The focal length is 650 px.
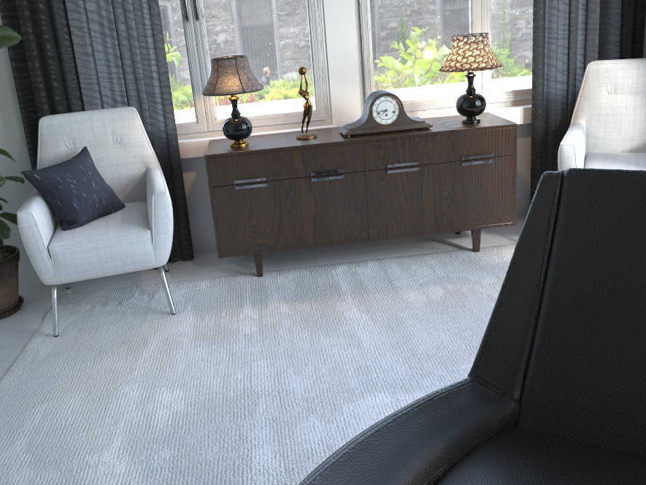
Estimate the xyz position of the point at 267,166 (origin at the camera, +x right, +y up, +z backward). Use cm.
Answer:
(-24, 34, -283)

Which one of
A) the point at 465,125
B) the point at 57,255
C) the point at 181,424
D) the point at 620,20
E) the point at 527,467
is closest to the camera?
the point at 527,467

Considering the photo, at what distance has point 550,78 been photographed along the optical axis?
3.21 m

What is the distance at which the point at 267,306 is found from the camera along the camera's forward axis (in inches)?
107

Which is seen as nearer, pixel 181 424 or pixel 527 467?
pixel 527 467

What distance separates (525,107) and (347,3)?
3.45 ft

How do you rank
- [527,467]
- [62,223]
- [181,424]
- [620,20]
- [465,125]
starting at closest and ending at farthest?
[527,467] < [181,424] < [62,223] < [465,125] < [620,20]

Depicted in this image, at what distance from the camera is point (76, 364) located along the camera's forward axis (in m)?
2.37

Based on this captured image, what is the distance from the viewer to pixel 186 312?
2.73 metres

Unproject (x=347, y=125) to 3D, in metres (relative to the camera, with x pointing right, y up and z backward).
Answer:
(0.11, 0.54, -2.97)

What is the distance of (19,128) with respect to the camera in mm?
3137

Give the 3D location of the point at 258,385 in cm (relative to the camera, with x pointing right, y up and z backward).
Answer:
(-21, -47, -214)

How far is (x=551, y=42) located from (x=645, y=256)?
2266mm

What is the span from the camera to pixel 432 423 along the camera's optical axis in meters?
1.21

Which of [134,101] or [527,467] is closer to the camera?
[527,467]

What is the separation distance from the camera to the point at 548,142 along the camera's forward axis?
3.32 m

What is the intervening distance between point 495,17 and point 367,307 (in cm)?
167

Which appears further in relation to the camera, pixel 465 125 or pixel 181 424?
pixel 465 125

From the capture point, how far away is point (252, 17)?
3107 mm

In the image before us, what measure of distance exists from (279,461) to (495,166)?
176 centimetres

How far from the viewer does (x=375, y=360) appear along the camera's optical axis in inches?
88.0

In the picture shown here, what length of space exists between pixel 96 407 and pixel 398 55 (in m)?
2.17

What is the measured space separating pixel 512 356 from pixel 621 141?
226 cm
